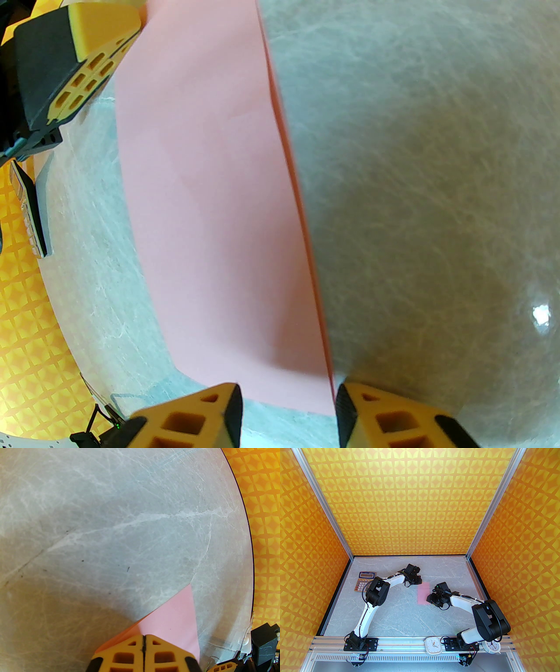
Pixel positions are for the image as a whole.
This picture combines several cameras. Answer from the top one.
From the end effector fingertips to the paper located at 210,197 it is 7.0 cm.
